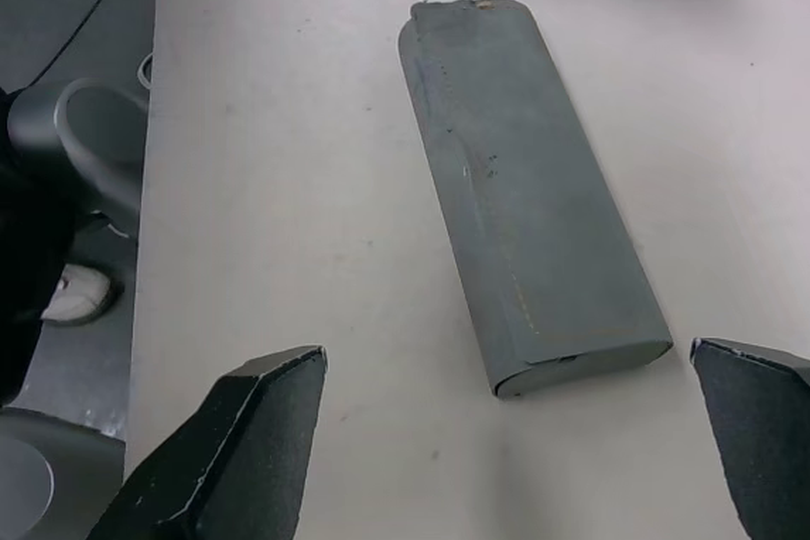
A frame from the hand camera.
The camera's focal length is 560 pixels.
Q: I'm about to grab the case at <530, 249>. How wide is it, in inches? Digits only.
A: 2.2
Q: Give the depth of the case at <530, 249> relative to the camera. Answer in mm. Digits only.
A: 171
